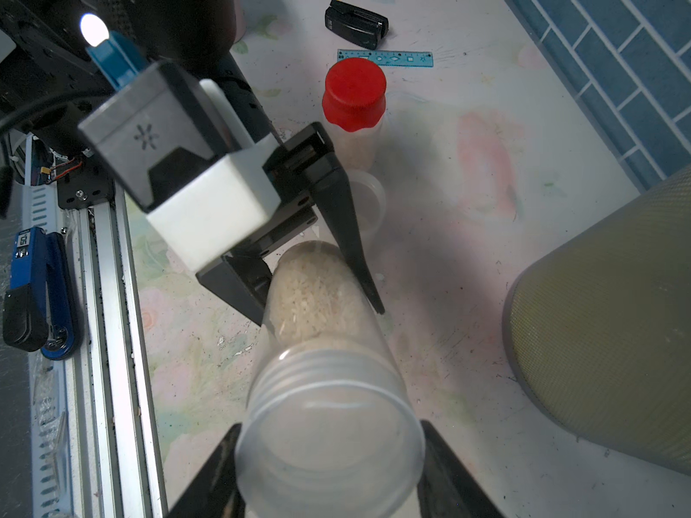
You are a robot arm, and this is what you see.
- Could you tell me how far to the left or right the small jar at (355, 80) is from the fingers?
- 32 mm to the right.
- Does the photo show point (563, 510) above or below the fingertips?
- Below.
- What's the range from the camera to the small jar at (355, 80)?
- 313 mm.
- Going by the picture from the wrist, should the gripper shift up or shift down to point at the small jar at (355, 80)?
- Up.
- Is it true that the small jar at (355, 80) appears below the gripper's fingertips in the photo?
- No.
